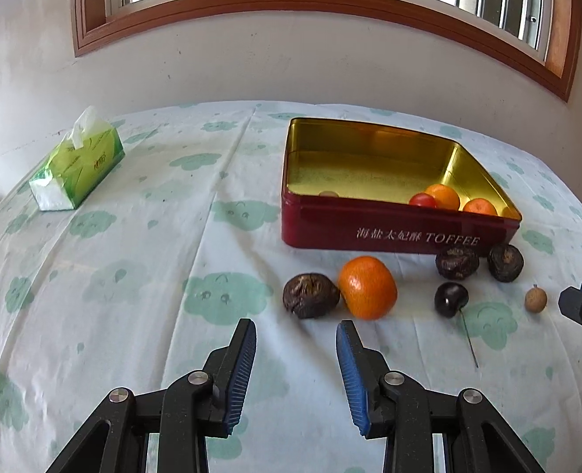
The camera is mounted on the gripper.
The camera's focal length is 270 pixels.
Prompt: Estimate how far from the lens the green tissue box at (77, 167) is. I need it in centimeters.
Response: Roughly 25.4 cm.

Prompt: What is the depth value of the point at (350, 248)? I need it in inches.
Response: Roughly 8.7 in.

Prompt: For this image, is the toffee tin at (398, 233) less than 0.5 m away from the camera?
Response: Yes.

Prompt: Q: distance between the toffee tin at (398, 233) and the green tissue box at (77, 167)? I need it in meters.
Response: Roughly 0.369 m.

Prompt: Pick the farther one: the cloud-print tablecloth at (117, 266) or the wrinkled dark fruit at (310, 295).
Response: The cloud-print tablecloth.

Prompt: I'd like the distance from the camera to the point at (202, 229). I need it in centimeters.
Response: Roughly 23.5 cm.

